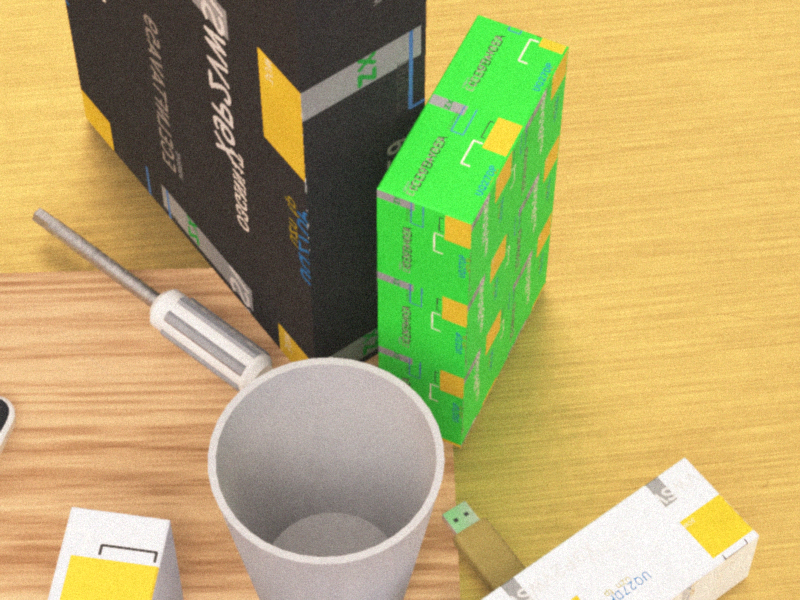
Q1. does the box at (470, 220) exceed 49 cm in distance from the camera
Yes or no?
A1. yes

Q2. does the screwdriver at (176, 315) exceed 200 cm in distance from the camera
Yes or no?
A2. no

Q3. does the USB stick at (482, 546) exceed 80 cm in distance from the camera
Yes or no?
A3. yes

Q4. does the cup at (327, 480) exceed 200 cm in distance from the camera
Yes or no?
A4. no

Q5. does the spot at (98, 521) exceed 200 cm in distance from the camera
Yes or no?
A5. no

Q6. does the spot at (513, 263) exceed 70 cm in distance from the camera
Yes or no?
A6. yes

